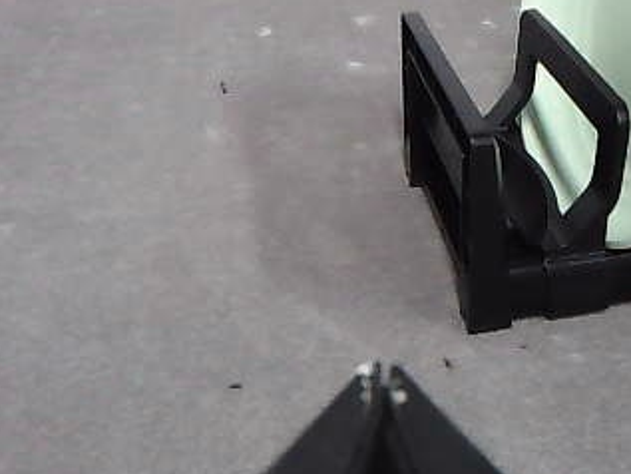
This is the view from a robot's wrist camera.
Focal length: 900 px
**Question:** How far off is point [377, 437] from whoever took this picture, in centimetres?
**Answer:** 10.9 cm

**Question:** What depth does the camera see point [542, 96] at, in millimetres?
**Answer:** 391 mm

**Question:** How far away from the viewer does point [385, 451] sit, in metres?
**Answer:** 0.110 m

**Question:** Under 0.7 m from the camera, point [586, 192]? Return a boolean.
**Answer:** true

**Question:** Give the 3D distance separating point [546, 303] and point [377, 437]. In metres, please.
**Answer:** 0.225 m

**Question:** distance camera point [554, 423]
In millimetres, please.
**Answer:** 282 mm

